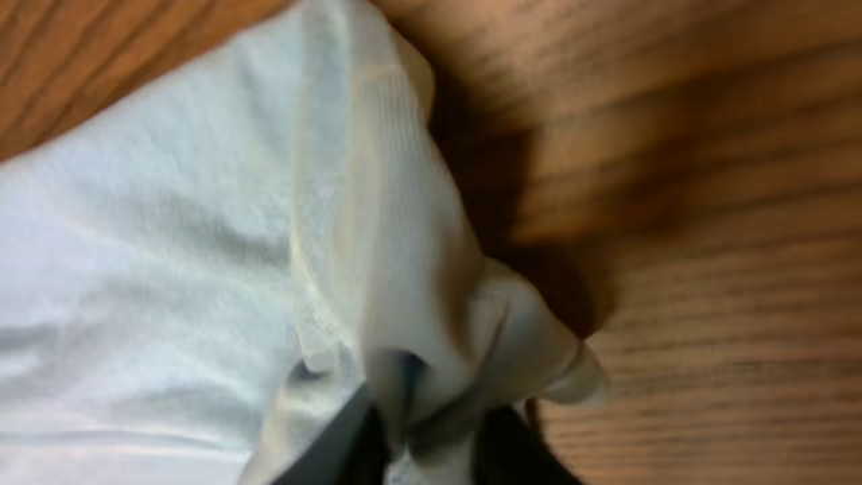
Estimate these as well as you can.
(1) Find the offset of the cloth @ column 247, row 270 from the fingertip point, expressed in the gripper frame. (in centimetres)
Solution: 5.6 centimetres to the left, 0.7 centimetres up and 4.6 centimetres forward from the fingertips.
